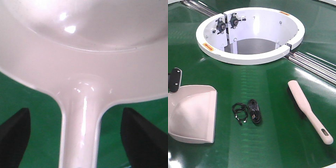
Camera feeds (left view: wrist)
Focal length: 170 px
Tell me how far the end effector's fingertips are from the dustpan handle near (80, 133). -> 1.5 centimetres
